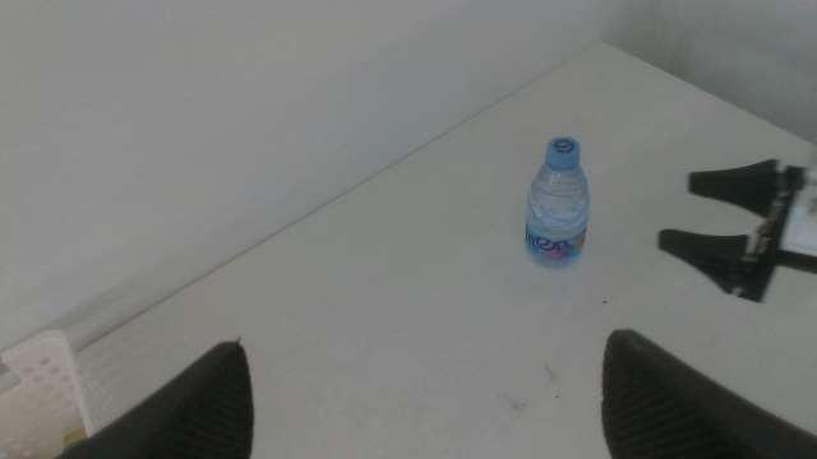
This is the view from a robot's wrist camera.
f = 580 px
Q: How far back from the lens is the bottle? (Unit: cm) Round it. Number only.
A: 57
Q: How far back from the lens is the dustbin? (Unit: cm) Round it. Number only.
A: 54
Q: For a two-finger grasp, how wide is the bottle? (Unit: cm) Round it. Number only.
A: 6
